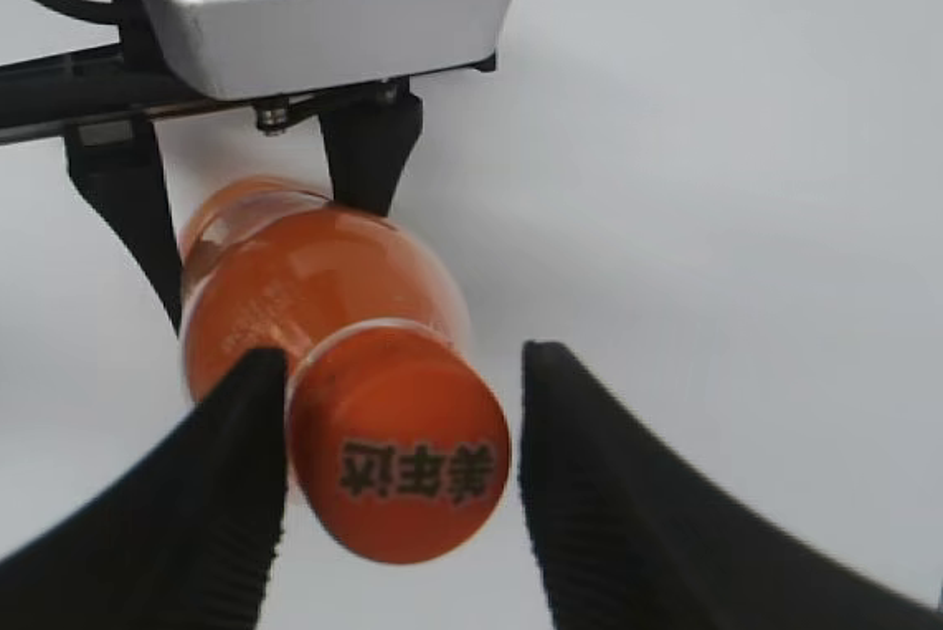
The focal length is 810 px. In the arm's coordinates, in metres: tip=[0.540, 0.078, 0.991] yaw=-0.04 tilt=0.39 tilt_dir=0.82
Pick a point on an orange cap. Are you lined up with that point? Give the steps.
Orange cap: at (398, 427)
Where the gripper would land: (410, 409)
Offset right in the image ≈ -0.005 m
Offset up in the image ≈ 0.003 m
Image right, in the arm's axes = (cos(yaw), sin(yaw)) = (cos(-0.04), sin(-0.04)) = (0.999, -0.040)
Image up, in the arm's axes = (-sin(yaw), cos(yaw)) = (0.040, 0.999)
Move = offset right × image right + offset up × image up = -0.005 × (0.999, -0.040) + 0.003 × (0.040, 0.999) = (-0.005, 0.003) m
Goal = tip + move = (0.540, 0.078) + (-0.005, 0.003) = (0.535, 0.081) m
Length of the move = √((-0.005)² + 0.003²) = 0.006 m
Lined up (within 0.02 m)? 0.006 < 0.02, so yes
